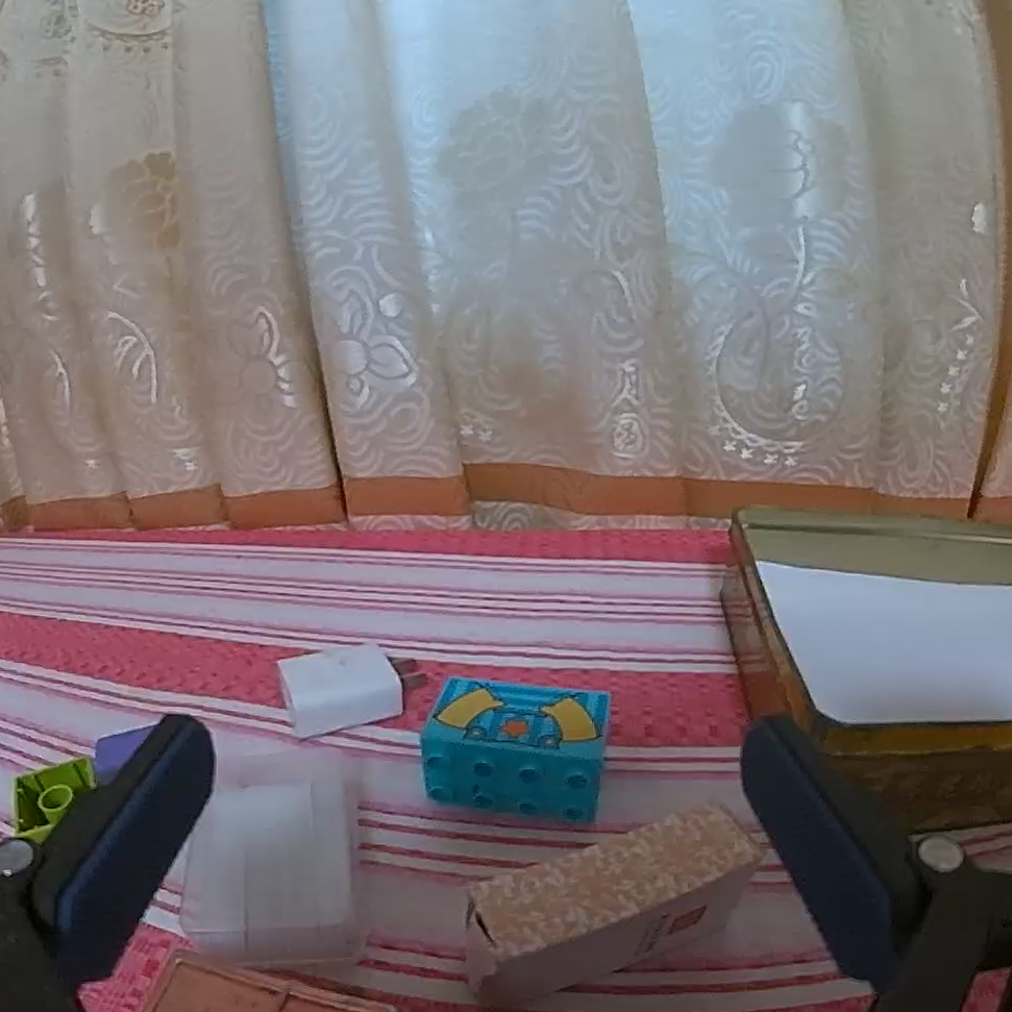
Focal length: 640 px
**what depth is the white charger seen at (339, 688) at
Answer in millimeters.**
254

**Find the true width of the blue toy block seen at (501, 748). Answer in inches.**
2.4

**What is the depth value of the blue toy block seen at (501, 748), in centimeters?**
20.5

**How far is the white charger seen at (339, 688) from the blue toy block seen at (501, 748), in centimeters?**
8.1

